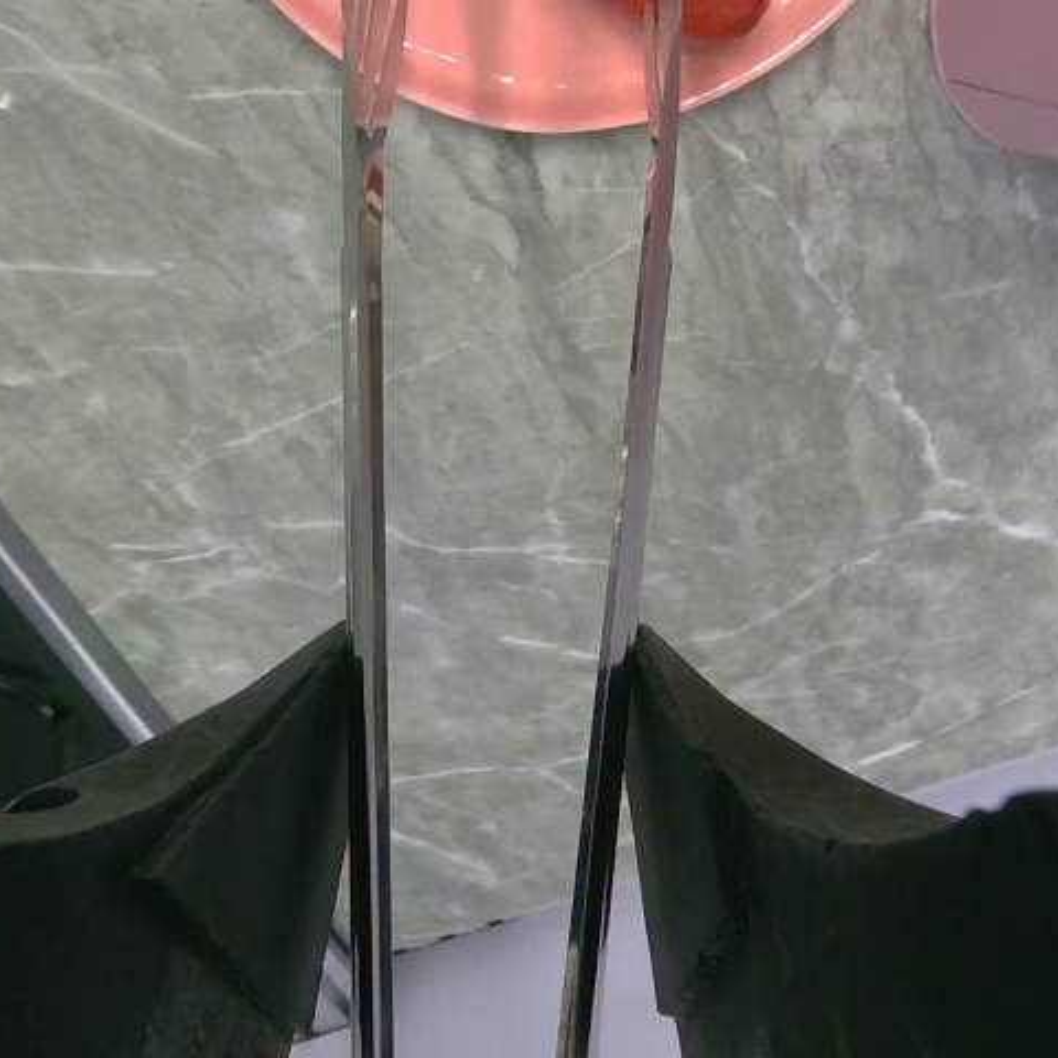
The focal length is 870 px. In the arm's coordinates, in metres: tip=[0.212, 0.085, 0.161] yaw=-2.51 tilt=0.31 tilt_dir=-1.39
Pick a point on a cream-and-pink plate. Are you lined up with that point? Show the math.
Cream-and-pink plate: pixel (501, 65)
Going straight down, the gripper lands at: (442, 313)
Error right in the image ≈ 0.019 m
Error up in the image ≈ 0.072 m
Image right, in the arm's axes = (cos(yaw), sin(yaw)) = (cos(-2.51), sin(-2.51)) = (-0.807, -0.590)
Image up, in the arm's axes = (-sin(yaw), cos(yaw)) = (0.590, -0.807)
Move = error right × image right + error up × image up = 0.019 × (-0.807, -0.590) + 0.072 × (0.590, -0.807) = (0.027, -0.069) m
Goal = tip + move = (0.212, 0.085) + (0.027, -0.069) = (0.239, 0.016) m
Length of the move = √(0.027² + (-0.069)²) = 0.074 m
Lined up (within 0.02 m)? 0.074 ≥ 0.02, so no
